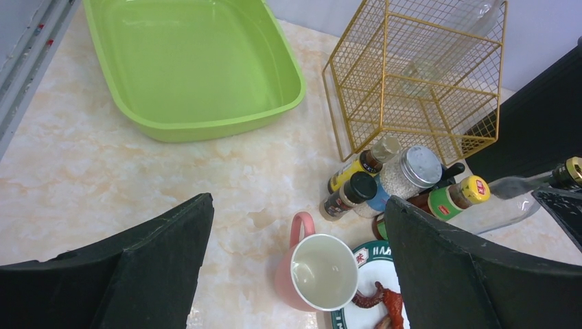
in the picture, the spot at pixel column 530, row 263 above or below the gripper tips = below
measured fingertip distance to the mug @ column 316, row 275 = 283 millimetres
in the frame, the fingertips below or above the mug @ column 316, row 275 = above
